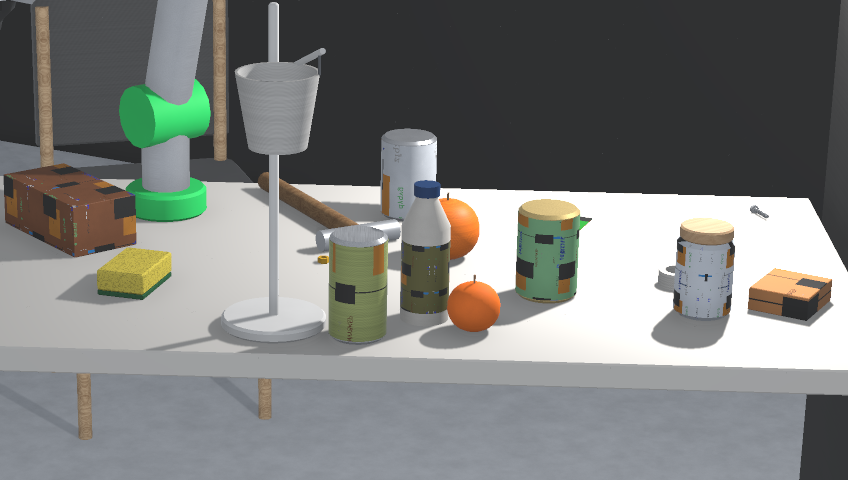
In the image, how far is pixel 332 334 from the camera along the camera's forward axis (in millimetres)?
2345

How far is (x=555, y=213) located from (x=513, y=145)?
10.331ft

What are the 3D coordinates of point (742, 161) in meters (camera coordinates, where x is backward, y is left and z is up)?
(-5.319, -0.815, 0.201)

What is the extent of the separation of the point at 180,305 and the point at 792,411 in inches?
91.53

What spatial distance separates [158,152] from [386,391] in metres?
1.88

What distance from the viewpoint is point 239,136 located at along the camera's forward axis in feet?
19.60

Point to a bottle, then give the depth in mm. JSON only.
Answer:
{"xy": [425, 259], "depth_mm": 2372}

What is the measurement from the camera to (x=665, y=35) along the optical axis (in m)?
5.32

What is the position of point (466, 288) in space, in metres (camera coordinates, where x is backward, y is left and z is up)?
(-2.364, -0.048, -0.055)

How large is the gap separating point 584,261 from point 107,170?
6.748 ft

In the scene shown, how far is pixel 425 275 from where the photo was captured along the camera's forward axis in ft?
7.80

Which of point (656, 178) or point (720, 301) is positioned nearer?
point (720, 301)

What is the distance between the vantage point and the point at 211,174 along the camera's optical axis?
4469 millimetres

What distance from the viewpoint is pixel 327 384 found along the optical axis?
4.57 metres

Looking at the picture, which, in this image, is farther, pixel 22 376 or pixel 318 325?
pixel 22 376

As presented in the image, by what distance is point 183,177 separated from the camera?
2.76 meters

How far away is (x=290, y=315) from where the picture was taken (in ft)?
7.81

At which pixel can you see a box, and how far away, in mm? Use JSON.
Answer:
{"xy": [790, 294], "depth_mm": 2446}
